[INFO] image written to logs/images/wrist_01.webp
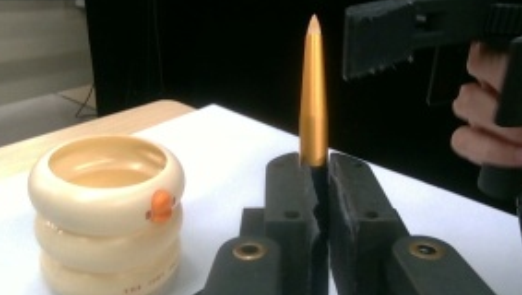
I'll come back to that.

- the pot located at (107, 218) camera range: 0.25 m
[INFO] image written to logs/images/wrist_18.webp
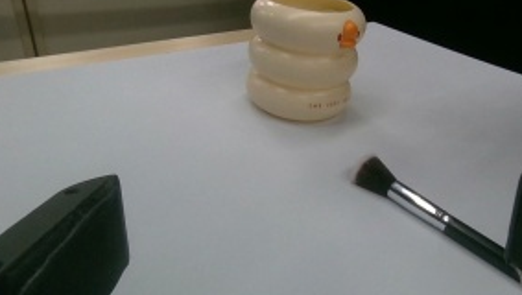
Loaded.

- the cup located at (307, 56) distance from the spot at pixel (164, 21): 1.47 m
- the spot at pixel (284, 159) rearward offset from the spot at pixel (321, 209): 0.05 m
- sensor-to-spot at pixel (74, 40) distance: 1.49 m
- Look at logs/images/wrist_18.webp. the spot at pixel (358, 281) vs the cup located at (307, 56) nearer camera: the spot at pixel (358, 281)
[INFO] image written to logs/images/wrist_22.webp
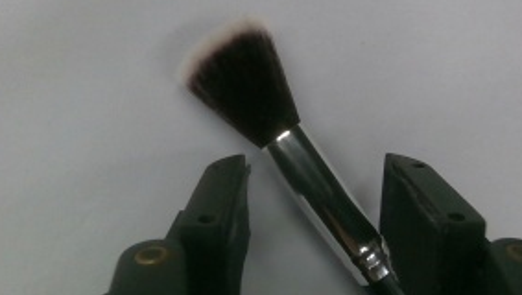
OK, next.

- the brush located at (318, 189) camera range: 0.10 m
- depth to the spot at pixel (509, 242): 0.07 m
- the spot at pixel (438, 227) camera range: 0.07 m
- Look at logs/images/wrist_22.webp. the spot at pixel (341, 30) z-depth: 0.12 m
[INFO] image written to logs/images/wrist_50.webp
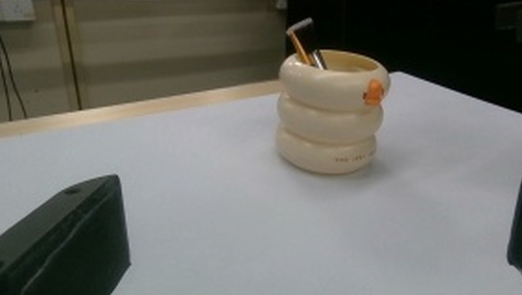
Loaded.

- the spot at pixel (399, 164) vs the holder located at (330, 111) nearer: the holder located at (330, 111)
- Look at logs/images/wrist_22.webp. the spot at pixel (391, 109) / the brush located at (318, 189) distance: 0.04 m
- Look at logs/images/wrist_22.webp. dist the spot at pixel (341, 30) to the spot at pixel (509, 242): 0.08 m
